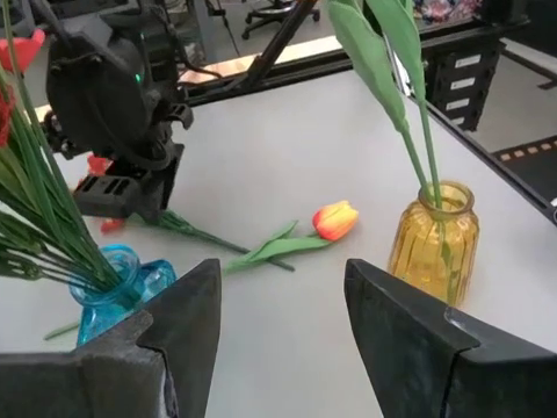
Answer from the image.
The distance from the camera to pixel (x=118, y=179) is 30.6 cm.
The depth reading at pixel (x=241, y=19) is 337.4 cm.
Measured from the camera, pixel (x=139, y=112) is 24.5 cm away.
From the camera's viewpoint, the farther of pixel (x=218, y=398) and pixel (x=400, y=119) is pixel (x=218, y=398).
